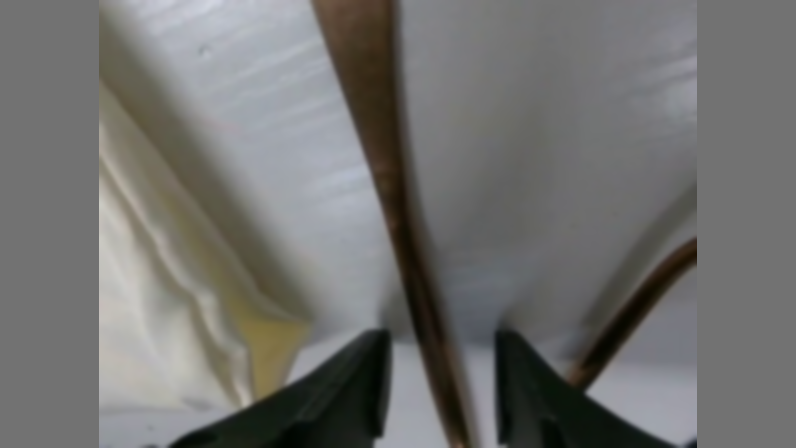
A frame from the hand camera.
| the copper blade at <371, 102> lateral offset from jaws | left by 0.5 in |
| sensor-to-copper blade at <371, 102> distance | 4.0 in |
